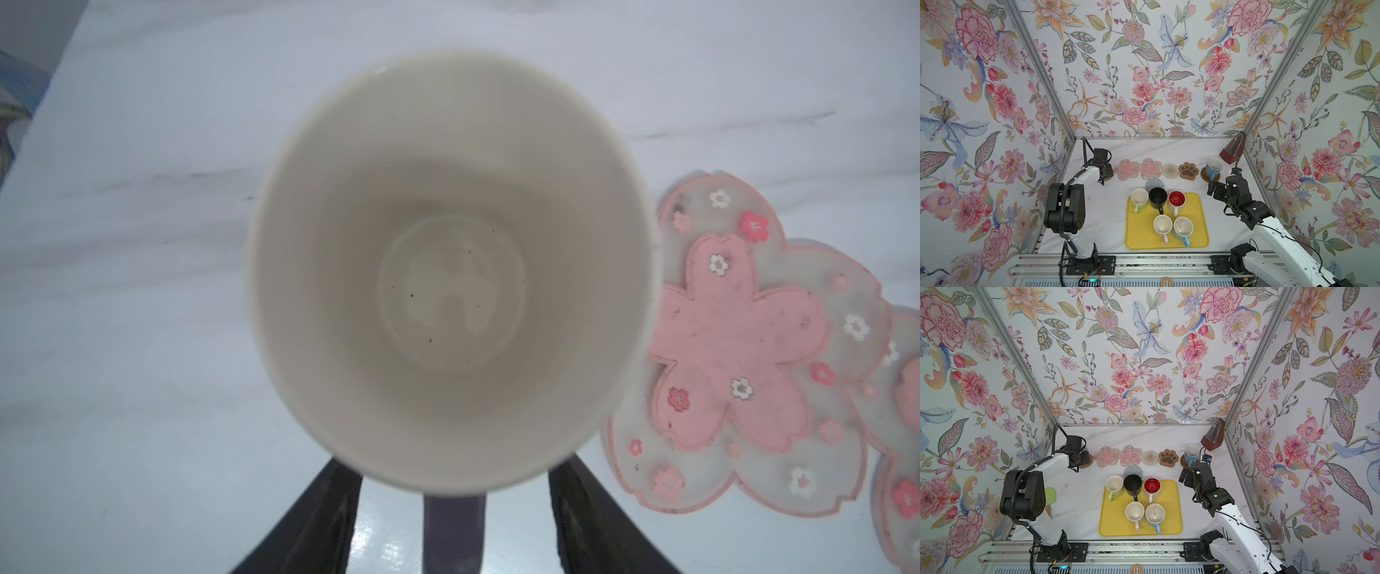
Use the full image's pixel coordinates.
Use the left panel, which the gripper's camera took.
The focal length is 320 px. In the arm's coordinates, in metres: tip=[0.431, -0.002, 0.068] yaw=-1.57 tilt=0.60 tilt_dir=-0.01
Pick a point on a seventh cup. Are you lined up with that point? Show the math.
Seventh cup: at (447, 272)
Where the gripper would land if it went straight down: (453, 466)
Error right in the image ≈ -0.001 m
Error up in the image ≈ 0.061 m
Image right, in the arm's axes = (cos(yaw), sin(yaw)) = (cos(-1.57), sin(-1.57)) = (0.001, -1.000)
Image up, in the arm's axes = (-sin(yaw), cos(yaw)) = (1.000, 0.001)
Move = error right × image right + error up × image up = -0.001 × (0.001, -1.000) + 0.061 × (1.000, 0.001) = (0.061, 0.001) m
New position = tip + move = (0.431, -0.002) + (0.061, 0.001) = (0.492, -0.001) m
Distance to move = √(0.061² + 0.001²) = 0.061 m
Lined up (within 0.02 m)? 0.061 ≥ 0.02, so no
